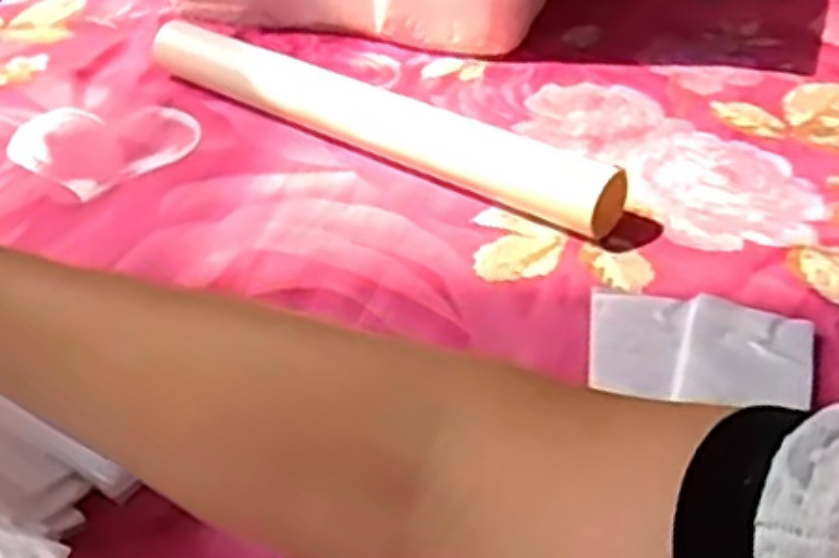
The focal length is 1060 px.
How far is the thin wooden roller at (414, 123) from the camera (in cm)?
66.8
